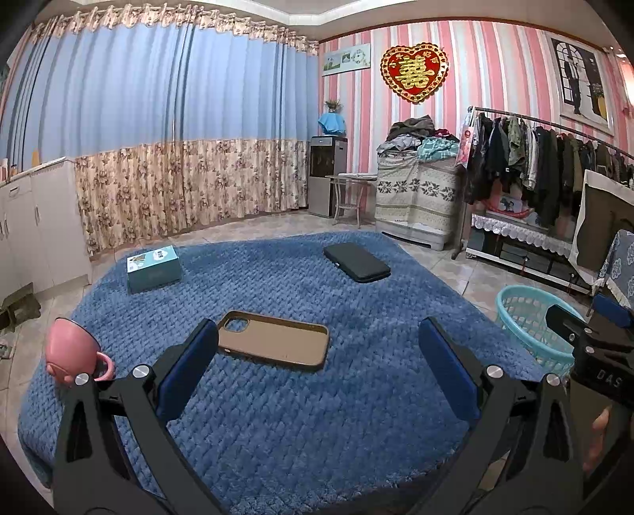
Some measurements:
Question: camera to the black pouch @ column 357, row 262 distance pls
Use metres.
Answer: 0.485 m

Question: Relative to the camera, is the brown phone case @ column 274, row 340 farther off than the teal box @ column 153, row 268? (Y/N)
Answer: N

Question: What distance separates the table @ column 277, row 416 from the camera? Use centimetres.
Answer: 19.1 cm

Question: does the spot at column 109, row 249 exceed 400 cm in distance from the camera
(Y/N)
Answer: N

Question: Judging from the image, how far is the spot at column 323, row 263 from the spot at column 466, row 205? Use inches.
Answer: 80.2 in

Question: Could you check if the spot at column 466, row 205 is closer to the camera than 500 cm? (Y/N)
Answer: Y

